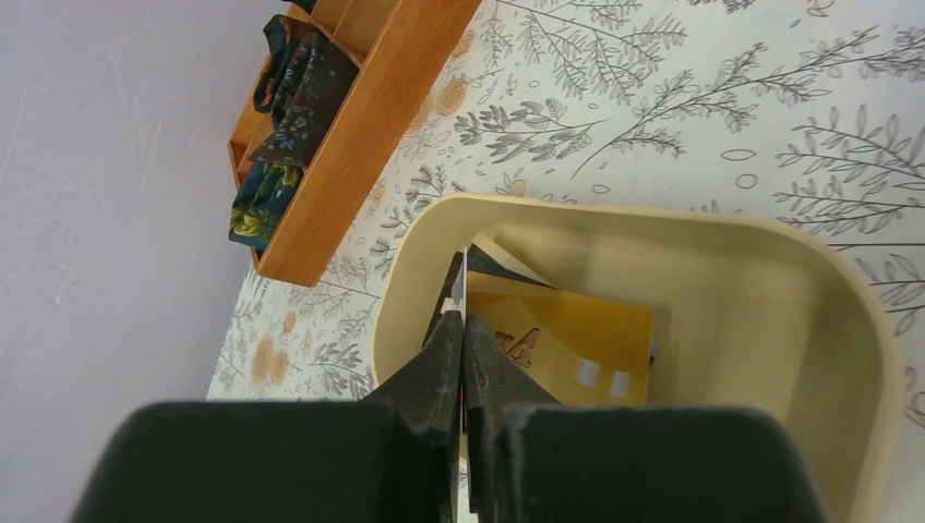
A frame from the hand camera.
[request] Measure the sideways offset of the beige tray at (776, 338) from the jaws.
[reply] right 9.6 centimetres
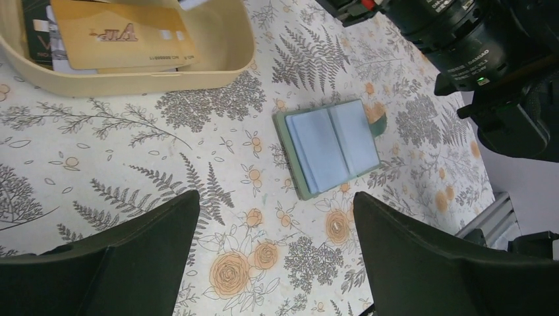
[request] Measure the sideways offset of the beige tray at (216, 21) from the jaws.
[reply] left 6.7 centimetres
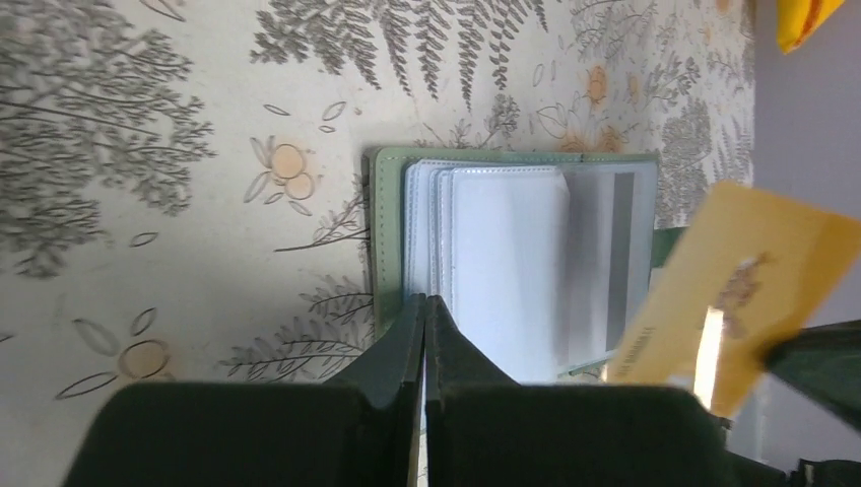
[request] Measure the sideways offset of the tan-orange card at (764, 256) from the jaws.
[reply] right 11.0 centimetres
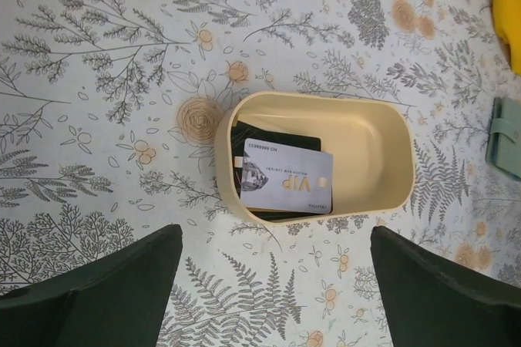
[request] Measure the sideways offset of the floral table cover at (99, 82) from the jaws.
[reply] left 12.7 centimetres
